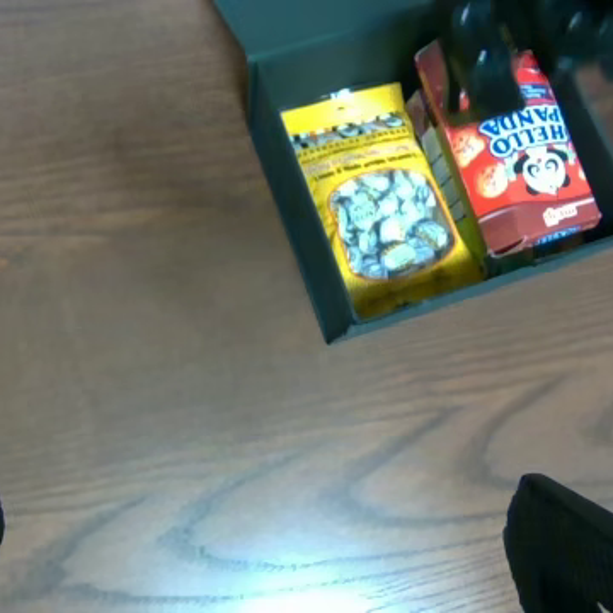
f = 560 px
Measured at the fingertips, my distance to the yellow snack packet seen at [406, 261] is 31 centimeters.
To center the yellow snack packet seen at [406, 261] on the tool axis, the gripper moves 11 centimeters right and 6 centimeters down.
